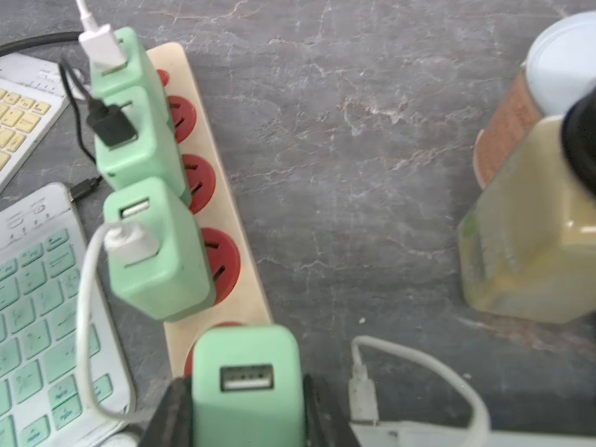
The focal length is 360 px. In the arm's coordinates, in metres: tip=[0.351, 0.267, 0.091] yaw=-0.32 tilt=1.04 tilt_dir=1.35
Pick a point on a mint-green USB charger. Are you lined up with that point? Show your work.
Mint-green USB charger: at (250, 417)
Where the gripper would land if it went straight down: (250, 396)
Offset right in the picture ~ 0.003 m
Offset up in the picture ~ -0.005 m
Picture right, in the arm's axes = (cos(yaw), sin(yaw)) = (cos(-0.32), sin(-0.32)) = (0.949, -0.315)
Picture up, in the arm's axes = (-sin(yaw), cos(yaw)) = (0.315, 0.949)
Move = offset right * picture right + offset up * picture up = 0.003 * (0.949, -0.315) + (-0.005) * (0.315, 0.949) = (0.001, -0.006) m
New position = tip + move = (0.351, 0.267) + (0.001, -0.006) = (0.352, 0.261) m
Distance to move = sqrt(0.001**2 + (-0.006)**2) = 0.006 m
Lined up (within 0.02 m)? 0.006 < 0.02, so yes
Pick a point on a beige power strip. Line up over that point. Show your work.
Beige power strip: at (243, 309)
Where the gripper would land if it went straight down: (250, 396)
Offset right in the picture ~ -0.011 m
Offset up in the picture ~ 0.035 m
Picture right, in the arm's axes = (cos(yaw), sin(yaw)) = (cos(-0.32), sin(-0.32)) = (0.949, -0.315)
Picture up, in the arm's axes = (-sin(yaw), cos(yaw)) = (0.315, 0.949)
Move = offset right * picture right + offset up * picture up = -0.011 * (0.949, -0.315) + 0.035 * (0.315, 0.949) = (0.001, 0.037) m
New position = tip + move = (0.351, 0.267) + (0.001, 0.037) = (0.352, 0.304) m
Distance to move = sqrt(0.001**2 + 0.037**2) = 0.037 m
Lined up to begin with (within 0.02 m)? 0.037 >= 0.02, so no
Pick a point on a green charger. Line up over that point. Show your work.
Green charger: at (142, 158)
Where the gripper would land if it went straight down: (250, 396)
Offset right in the picture ~ -0.043 m
Offset up in the picture ~ 0.076 m
Picture right, in the arm's axes = (cos(yaw), sin(yaw)) = (cos(-0.32), sin(-0.32)) = (0.949, -0.315)
Picture up, in the arm's axes = (-sin(yaw), cos(yaw)) = (0.315, 0.949)
Move = offset right * picture right + offset up * picture up = -0.043 * (0.949, -0.315) + 0.076 * (0.315, 0.949) = (-0.017, 0.086) m
New position = tip + move = (0.351, 0.267) + (-0.017, 0.086) = (0.334, 0.353) m
Distance to move = sqrt((-0.017)**2 + 0.086**2) = 0.088 m
Lined up to begin with (within 0.02 m)? 0.088 >= 0.02, so no
